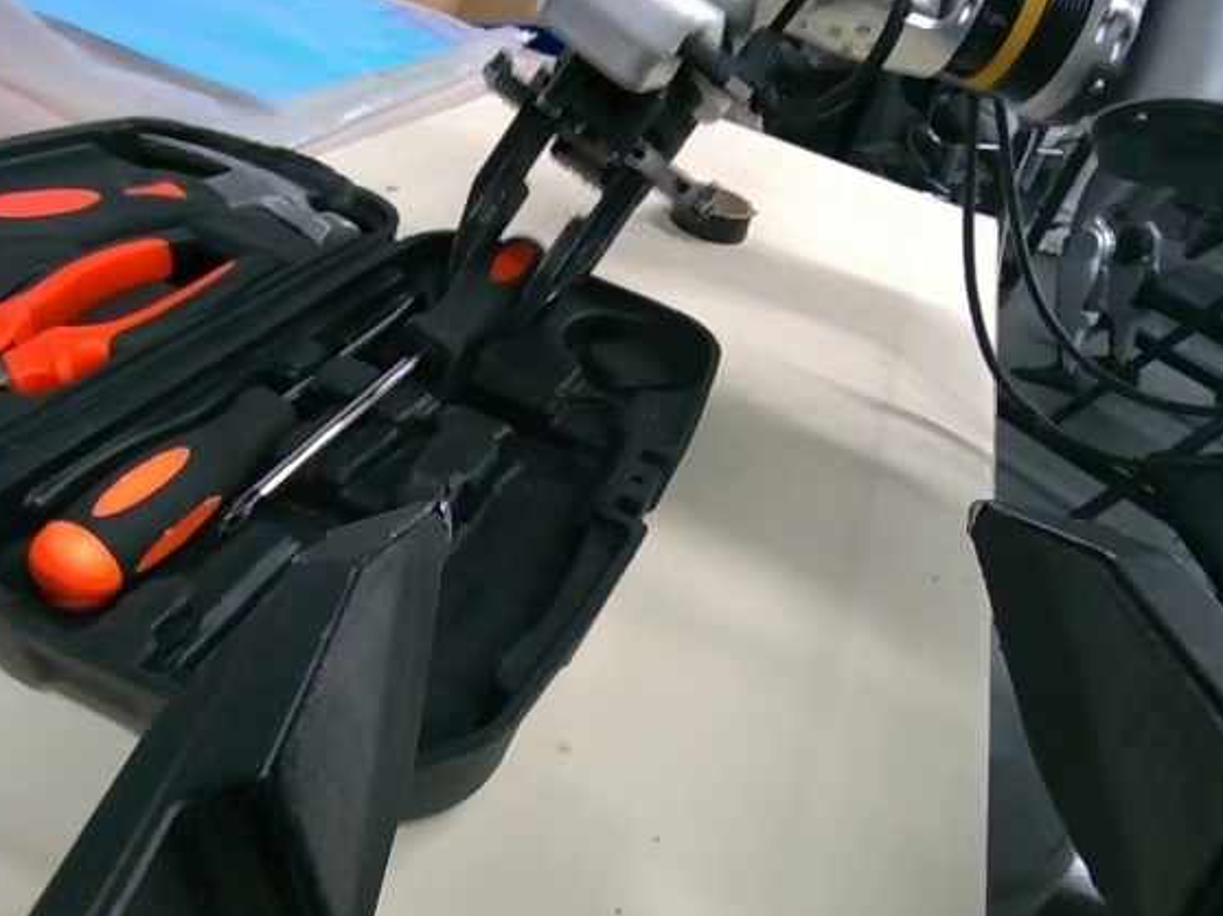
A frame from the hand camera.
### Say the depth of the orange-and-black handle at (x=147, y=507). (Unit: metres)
~0.211 metres

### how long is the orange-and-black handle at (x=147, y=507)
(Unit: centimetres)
~8.1 centimetres

